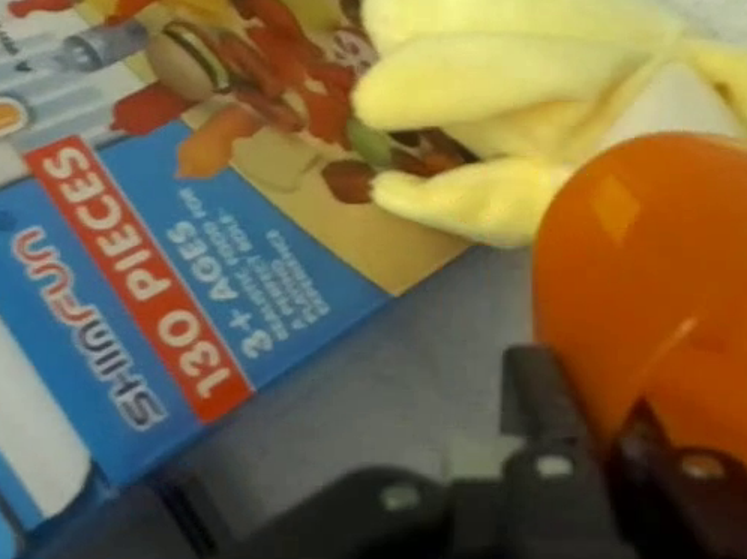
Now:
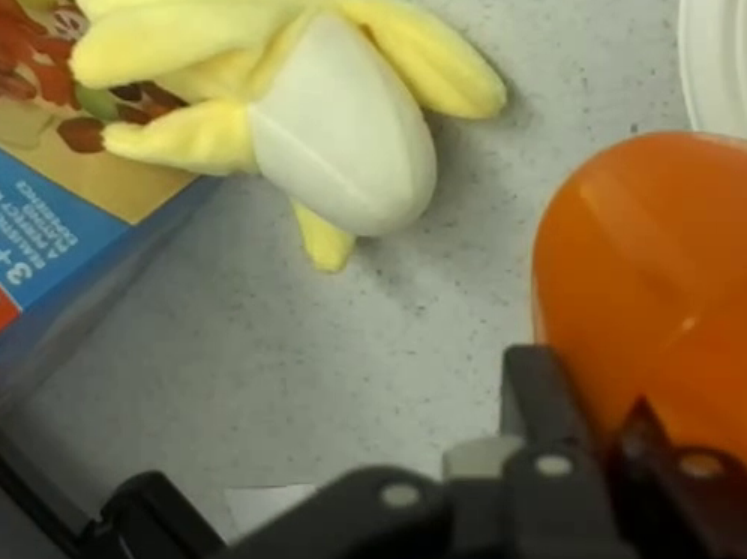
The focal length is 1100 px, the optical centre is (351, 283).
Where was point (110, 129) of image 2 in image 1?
[382, 178]
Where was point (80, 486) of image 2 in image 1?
hidden
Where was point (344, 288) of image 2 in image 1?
hidden
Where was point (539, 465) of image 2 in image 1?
on the gripper
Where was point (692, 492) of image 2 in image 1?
on the gripper
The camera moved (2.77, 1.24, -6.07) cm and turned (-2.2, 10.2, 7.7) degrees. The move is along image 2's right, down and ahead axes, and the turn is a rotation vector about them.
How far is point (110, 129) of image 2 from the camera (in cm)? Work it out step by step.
Match in image 1: (382, 178)
Lens distortion: small
Without the rotation = (382, 178) rotated by (2.2, -10.2, -7.7) degrees = (168, 144)
Parallax in x = 168 - 110 = 58 px
Pixels from centre = 168 - 351 = -183 px
Depth = (focal length × move right - pixels from centre × move ahead) / parallax = (1100 × 2.77 - (-183) × (-6.07)) / 58 = (3047 - 1110.81) / 58 = 1936.19 / 58 = 33.4 cm
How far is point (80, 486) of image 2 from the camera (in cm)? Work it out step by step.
Match in image 1: hidden, so can't triangulate
Estimated depth ≈ 55.5 cm
